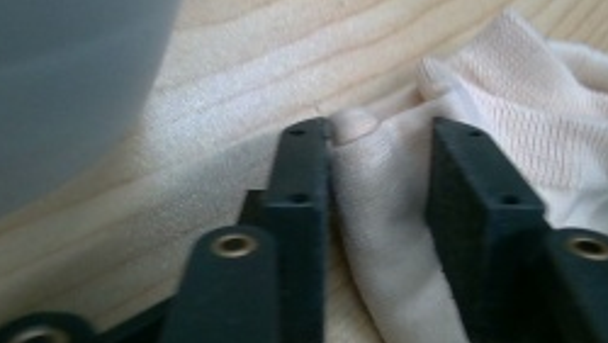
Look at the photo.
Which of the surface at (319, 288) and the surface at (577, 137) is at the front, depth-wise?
surface at (319, 288)
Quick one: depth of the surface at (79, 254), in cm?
9.5
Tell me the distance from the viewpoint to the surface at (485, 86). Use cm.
12.0
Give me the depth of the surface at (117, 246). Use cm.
9.8
